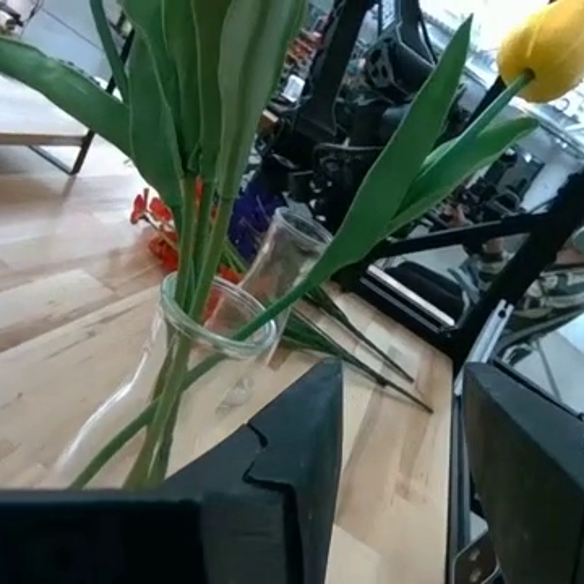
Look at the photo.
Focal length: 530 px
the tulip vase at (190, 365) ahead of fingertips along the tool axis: 7cm
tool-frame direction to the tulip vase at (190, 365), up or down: down
